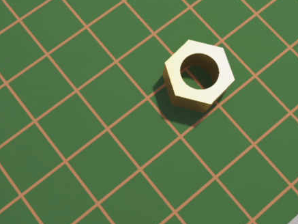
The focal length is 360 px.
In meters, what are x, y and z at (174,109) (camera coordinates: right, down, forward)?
(0.017, -0.002, 0.243)

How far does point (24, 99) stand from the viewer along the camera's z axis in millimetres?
240

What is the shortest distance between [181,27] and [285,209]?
0.139 meters

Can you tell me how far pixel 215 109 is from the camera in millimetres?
245

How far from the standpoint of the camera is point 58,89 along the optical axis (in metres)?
0.243

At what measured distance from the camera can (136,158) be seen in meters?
0.233

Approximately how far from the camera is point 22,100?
240 millimetres

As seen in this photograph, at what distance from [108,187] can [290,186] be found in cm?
11.4

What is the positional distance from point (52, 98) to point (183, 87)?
87mm

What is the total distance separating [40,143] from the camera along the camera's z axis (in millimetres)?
232

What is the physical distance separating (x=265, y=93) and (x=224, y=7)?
2.73 inches

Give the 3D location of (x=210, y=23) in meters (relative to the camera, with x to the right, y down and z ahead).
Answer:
(0.044, -0.063, 0.262)

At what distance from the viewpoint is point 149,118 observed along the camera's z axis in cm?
24.0

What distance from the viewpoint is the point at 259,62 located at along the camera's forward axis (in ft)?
0.838

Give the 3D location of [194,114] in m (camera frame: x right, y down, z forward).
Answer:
(0.030, 0.002, 0.243)

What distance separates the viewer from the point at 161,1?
0.265 m
